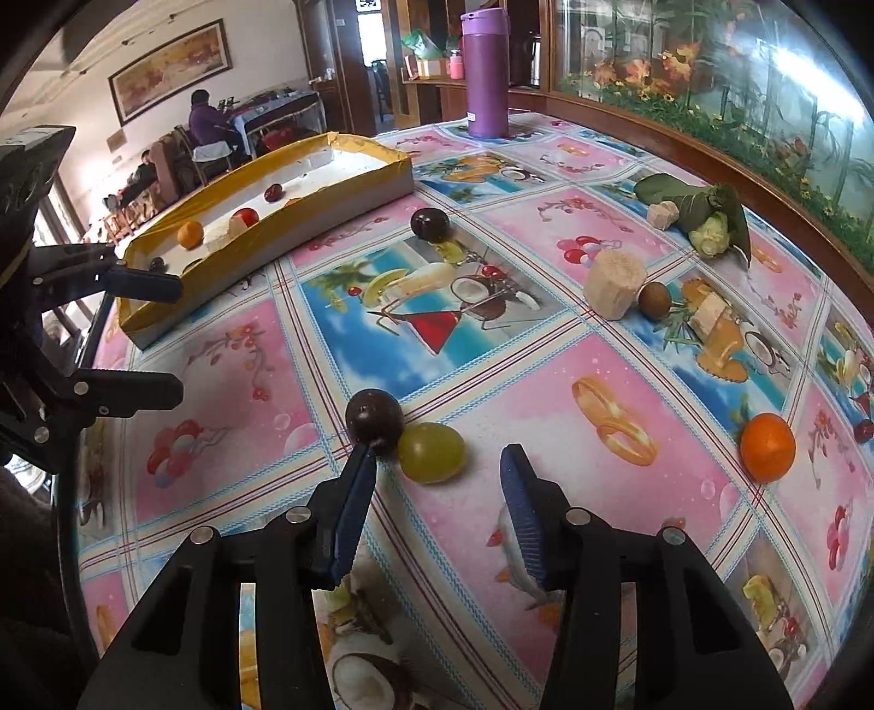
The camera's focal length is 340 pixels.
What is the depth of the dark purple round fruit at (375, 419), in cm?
13.6
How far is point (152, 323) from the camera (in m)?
0.187
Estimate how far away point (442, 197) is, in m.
0.277
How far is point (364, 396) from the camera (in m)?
0.129
